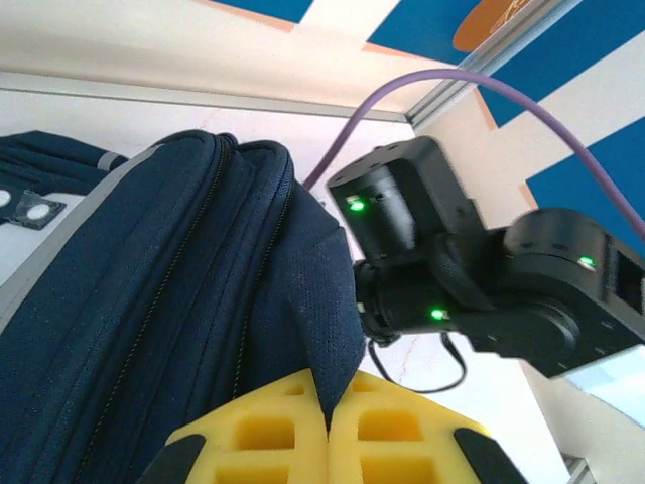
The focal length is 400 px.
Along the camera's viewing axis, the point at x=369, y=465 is 58 mm out.
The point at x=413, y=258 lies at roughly 232 mm from the camera.
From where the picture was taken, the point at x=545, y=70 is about 676 mm away.
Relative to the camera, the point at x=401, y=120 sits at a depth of 829 mm.
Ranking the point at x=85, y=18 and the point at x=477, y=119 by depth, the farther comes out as the point at x=477, y=119.
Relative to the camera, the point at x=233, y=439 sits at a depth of 64 mm.
